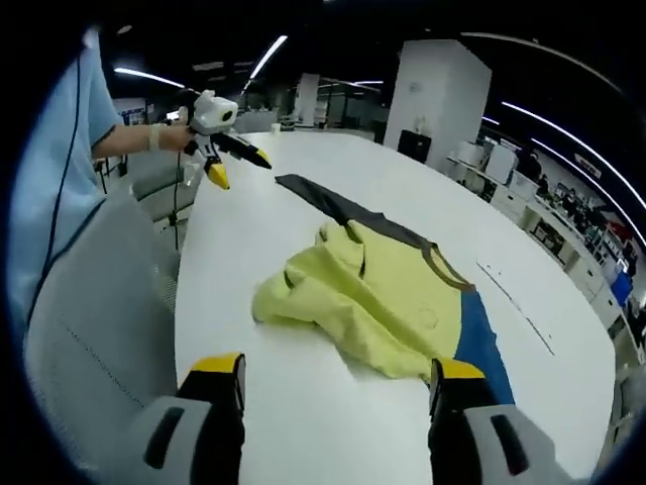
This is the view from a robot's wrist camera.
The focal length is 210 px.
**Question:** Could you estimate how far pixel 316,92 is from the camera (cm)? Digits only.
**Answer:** 460

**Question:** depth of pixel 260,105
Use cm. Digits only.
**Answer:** 444

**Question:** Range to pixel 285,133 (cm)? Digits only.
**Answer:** 132

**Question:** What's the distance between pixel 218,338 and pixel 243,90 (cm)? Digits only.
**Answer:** 638

